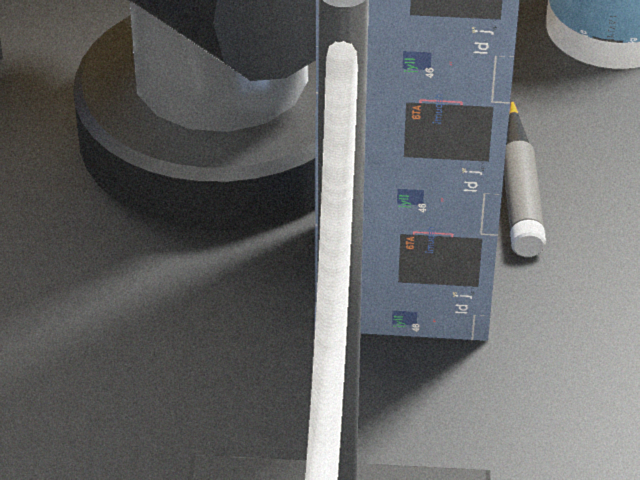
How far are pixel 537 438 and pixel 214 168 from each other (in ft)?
0.570

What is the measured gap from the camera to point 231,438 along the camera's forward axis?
2.459ft

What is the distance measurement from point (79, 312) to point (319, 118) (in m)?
0.255

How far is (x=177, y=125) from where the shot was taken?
0.827 meters

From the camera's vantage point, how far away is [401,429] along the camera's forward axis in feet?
2.470

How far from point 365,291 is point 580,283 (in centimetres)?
9.7

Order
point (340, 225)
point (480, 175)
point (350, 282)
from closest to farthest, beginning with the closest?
1. point (340, 225)
2. point (350, 282)
3. point (480, 175)

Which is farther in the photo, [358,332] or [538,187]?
[538,187]

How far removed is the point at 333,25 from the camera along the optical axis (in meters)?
0.542

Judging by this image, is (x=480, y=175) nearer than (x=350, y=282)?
No

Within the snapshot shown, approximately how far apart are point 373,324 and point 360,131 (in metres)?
0.223

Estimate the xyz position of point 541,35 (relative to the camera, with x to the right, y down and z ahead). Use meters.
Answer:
(0.104, -0.096, 0.929)

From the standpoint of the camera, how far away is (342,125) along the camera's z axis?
55.4 cm

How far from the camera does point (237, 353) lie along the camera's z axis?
78.1 centimetres

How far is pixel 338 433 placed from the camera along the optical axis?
0.550 m

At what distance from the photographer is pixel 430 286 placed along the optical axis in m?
0.767

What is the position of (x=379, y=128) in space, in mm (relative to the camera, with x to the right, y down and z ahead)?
(22, -40, 713)
